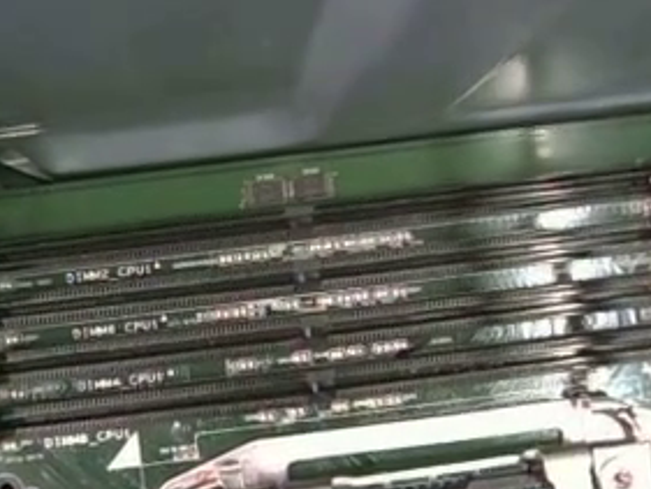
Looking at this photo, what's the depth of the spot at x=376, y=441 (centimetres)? 17.4 cm
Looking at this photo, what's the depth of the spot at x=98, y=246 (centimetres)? 16.9 cm
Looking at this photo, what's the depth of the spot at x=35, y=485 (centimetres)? 16.7 cm
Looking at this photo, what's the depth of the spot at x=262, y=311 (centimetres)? 17.3 cm
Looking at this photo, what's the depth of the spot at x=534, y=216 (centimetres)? 17.9 cm
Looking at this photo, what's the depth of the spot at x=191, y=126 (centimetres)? 15.0 cm
